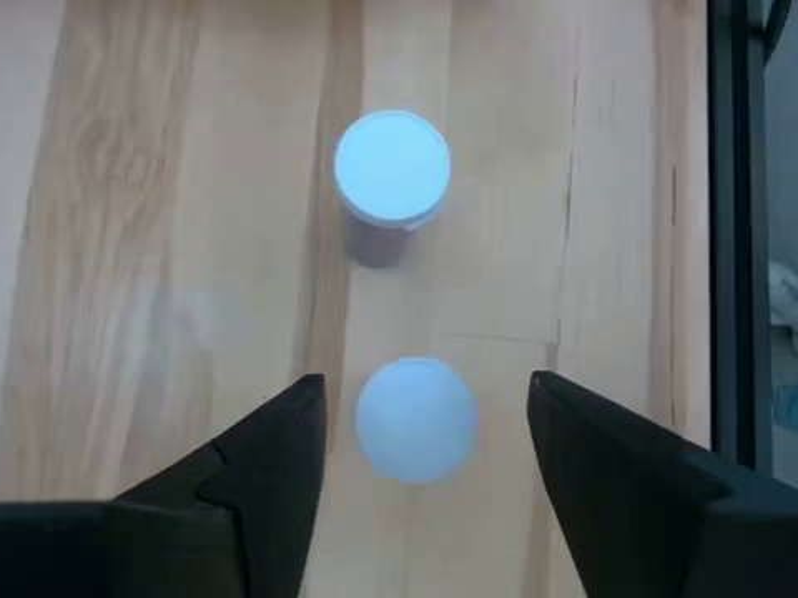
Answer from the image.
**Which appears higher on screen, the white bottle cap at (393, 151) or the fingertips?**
The white bottle cap at (393, 151).

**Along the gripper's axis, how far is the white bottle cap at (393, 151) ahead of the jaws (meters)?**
0.028 meters.

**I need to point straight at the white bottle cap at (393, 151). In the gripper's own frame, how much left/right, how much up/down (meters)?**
0.007 meters to the left; 0.046 meters up.

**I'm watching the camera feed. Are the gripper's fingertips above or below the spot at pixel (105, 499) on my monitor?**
Above.

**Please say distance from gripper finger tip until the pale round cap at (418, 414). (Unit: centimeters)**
0.4 centimeters.

